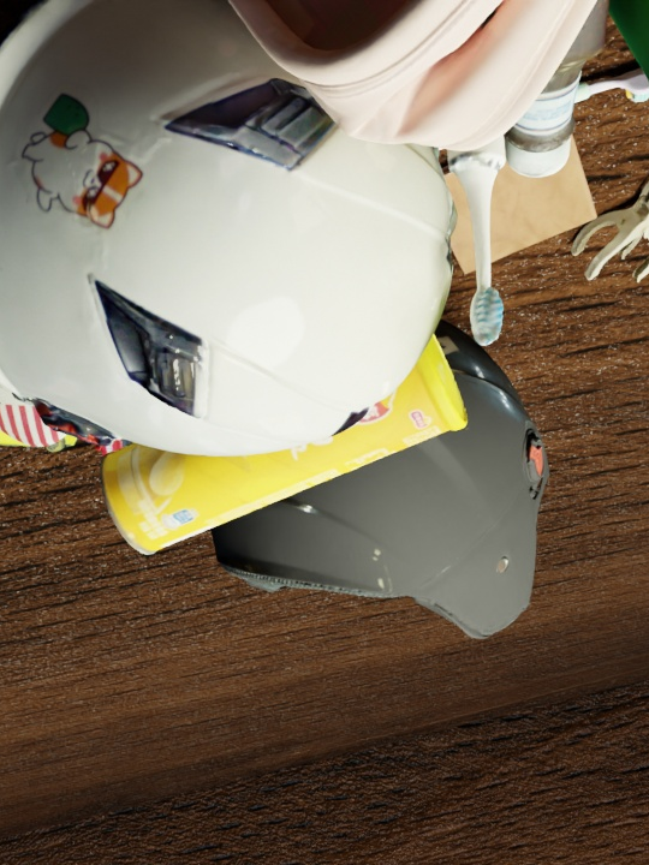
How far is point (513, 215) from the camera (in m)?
0.73
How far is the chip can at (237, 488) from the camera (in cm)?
65.7
